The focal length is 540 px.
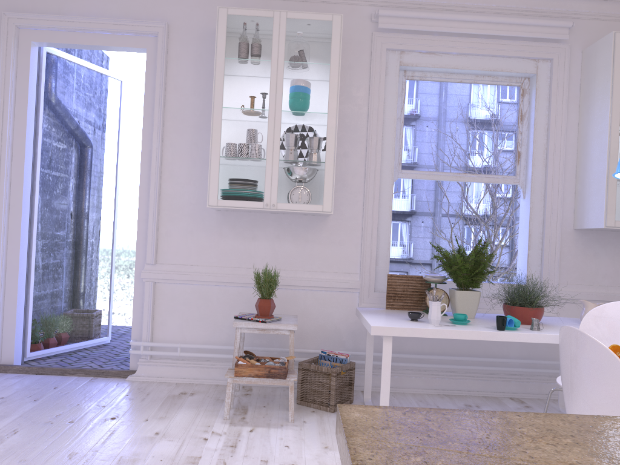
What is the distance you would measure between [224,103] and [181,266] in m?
1.20

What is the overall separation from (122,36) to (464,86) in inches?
101

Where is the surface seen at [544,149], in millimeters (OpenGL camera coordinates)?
(1732, 612, -3975)

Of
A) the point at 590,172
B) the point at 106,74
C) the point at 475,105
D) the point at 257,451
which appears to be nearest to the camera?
the point at 257,451

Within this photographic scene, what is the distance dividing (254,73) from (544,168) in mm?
2222

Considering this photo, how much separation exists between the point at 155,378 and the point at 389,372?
1.77m

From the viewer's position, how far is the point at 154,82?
391cm

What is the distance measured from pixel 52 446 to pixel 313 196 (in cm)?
201

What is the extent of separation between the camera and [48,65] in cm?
414

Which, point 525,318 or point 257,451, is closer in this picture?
point 257,451

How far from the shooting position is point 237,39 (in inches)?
137

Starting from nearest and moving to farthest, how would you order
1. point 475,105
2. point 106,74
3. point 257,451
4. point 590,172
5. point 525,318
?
point 257,451 < point 525,318 < point 590,172 < point 475,105 < point 106,74

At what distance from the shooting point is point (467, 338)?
2.89 m

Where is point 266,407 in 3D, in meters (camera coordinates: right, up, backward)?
(-0.27, -1.09, -3.35)

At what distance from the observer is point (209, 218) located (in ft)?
12.7

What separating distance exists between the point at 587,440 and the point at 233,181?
298cm

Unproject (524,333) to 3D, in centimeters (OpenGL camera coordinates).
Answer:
(116, -54, -290)

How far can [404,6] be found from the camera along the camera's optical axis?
154 inches

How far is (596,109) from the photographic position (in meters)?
3.72

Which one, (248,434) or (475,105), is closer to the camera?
(248,434)

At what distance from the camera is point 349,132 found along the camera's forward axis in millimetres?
3900

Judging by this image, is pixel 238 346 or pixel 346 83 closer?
pixel 238 346

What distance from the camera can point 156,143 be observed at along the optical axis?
12.6 feet
